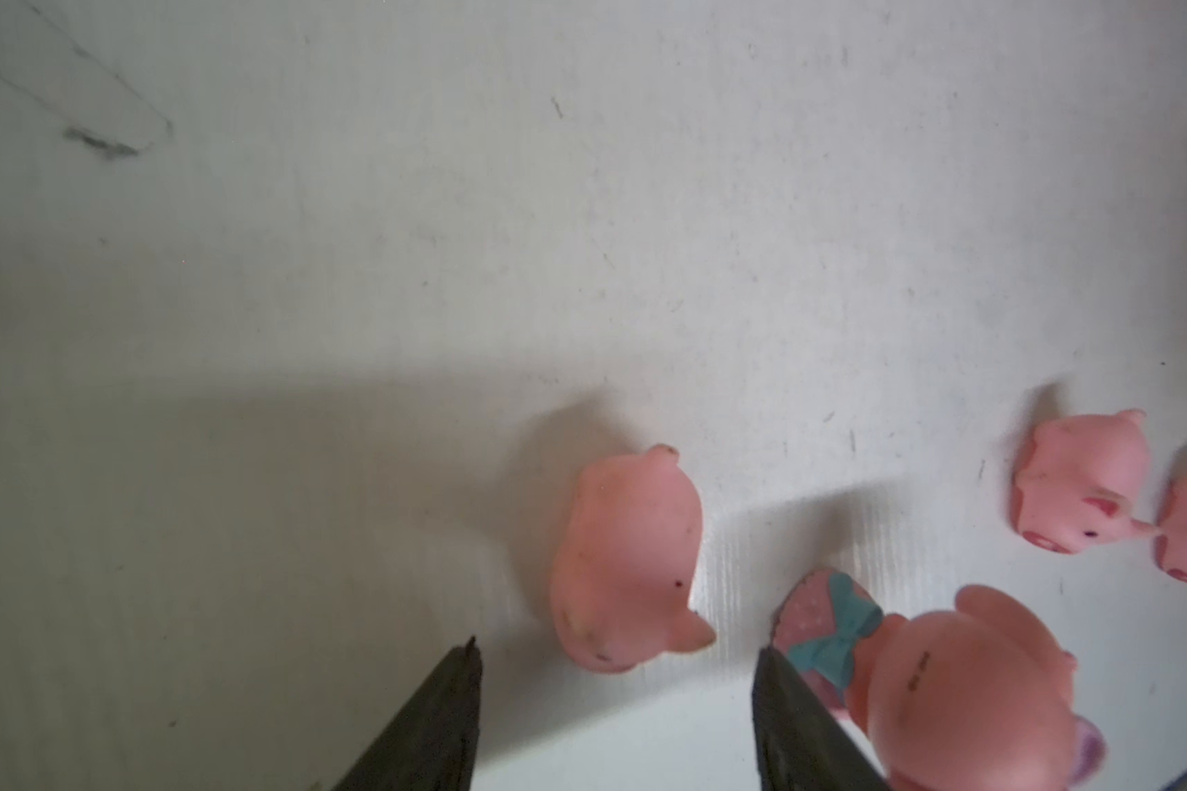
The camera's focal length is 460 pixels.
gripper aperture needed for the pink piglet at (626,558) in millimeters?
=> 31
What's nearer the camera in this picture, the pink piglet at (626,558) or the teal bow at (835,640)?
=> pink piglet
